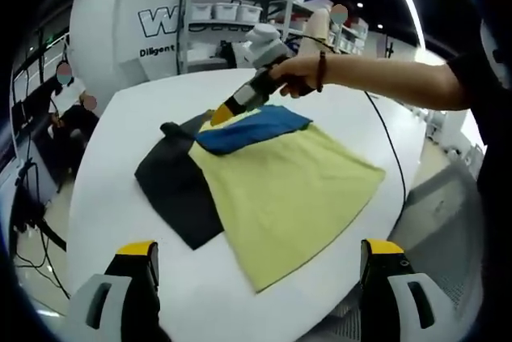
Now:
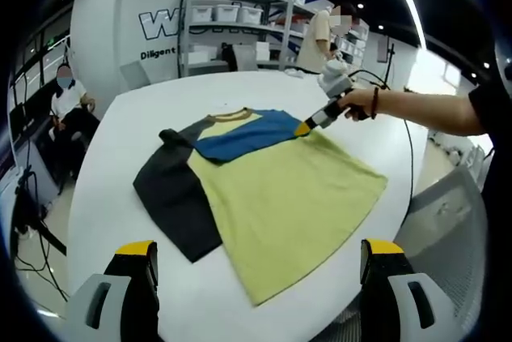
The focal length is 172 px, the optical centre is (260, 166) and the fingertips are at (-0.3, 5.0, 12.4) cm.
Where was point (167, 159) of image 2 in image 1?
[168, 150]
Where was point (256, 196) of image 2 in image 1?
[258, 186]
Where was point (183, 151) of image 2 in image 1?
[184, 143]
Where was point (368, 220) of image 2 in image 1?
[366, 210]
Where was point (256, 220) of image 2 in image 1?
[256, 209]
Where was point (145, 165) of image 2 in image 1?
[147, 157]
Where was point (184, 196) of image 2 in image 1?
[186, 186]
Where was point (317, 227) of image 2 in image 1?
[317, 215]
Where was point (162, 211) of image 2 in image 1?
[164, 200]
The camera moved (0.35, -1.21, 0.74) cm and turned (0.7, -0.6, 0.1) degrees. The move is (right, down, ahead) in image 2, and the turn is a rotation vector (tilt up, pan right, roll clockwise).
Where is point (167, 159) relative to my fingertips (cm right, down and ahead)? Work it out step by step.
Same point in image 1: (168, 150)
Lens distortion: too large to triangulate
Depth by eye ≈ 28.7 cm
Right of the camera ≈ -17.5 cm
Down from the camera ≈ -1.4 cm
Offset = (right, down, depth) − fingertips = (-17.5, -1.4, 28.7) − (-0.3, 5.0, 12.4) = (-17.2, -6.4, 16.3) cm
If I closed now, would that point be between the fingertips? no
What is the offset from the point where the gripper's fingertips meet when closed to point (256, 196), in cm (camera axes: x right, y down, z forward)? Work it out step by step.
Same point in image 1: (258, 186)
Lens distortion: small
Without the rotation = (258, 186) rotated by (-0.7, 0.6, -0.1) degrees = (260, 188)
Disparity in y = 188 − 196 = -8 px, too small to triangulate
Depth by eye ≈ 26.5 cm
Right of the camera = (x − centre x) × depth / focal length = (256 − 260) × 26.5 / 172 = -0.6 cm
Down from the camera = (y − centre y) × depth / focal length = (196 − 166) × 26.5 / 172 = 4.6 cm
Offset = (right, down, depth) − fingertips = (-0.6, 4.6, 26.5) − (-0.3, 5.0, 12.4) = (-0.3, -0.4, 14.1) cm
If I closed now, would that point be between the fingertips? no
